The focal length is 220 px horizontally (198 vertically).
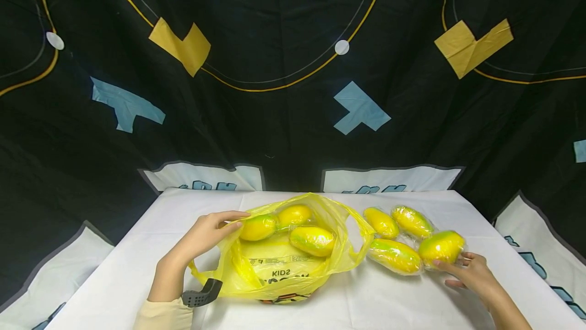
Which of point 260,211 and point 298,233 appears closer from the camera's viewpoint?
point 260,211

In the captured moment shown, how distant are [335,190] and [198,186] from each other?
0.457 meters

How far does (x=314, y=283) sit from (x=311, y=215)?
8.15 inches

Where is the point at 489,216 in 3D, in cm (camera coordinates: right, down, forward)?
(55.5, 16.9, 65.0)

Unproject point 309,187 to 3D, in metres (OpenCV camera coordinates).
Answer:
(0.034, 0.083, 0.726)

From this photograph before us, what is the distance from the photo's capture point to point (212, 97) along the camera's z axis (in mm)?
537

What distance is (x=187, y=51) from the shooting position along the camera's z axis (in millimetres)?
482

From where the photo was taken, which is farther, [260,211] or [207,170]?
[207,170]

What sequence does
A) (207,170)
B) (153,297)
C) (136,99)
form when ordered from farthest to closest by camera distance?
(207,170) → (136,99) → (153,297)

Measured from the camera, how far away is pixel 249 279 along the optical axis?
1.559 ft

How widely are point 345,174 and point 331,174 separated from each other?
0.140 ft

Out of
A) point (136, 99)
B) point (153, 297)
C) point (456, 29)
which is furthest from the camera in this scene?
point (136, 99)

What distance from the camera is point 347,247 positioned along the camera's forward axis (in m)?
0.465

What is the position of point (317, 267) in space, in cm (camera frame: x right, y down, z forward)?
(4.0, 25.9, 50.3)

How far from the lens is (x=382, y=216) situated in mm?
575

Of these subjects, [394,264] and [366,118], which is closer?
[394,264]

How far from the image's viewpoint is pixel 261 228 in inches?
21.00

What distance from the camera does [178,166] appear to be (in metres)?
0.695

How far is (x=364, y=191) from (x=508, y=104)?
434 mm

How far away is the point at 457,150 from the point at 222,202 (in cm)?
70.1

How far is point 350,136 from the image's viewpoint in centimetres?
57.8

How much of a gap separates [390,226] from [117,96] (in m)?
0.709

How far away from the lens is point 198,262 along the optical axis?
1.639 ft
